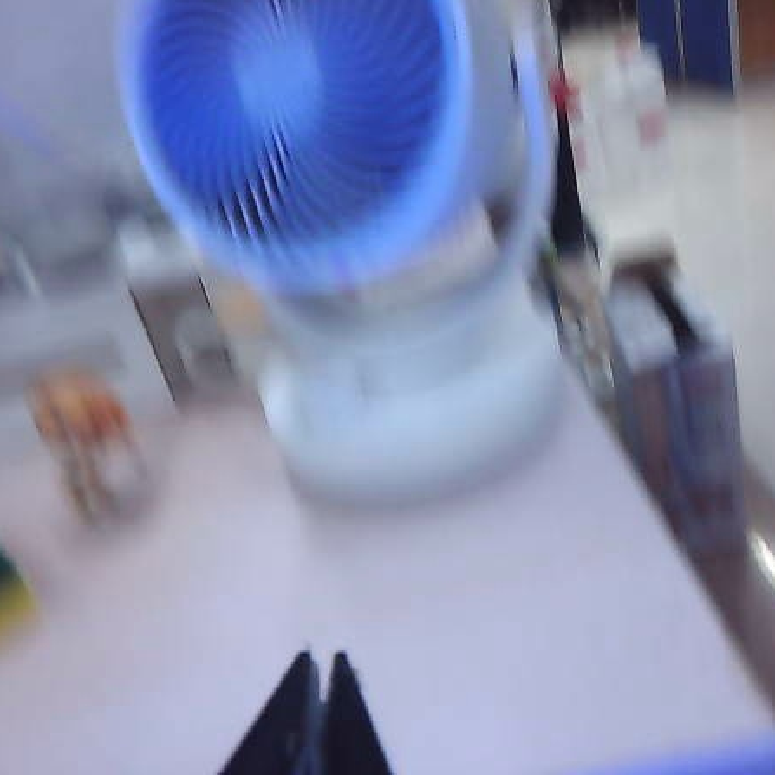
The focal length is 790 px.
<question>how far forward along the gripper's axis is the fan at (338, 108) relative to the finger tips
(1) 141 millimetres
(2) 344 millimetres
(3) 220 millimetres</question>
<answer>2</answer>
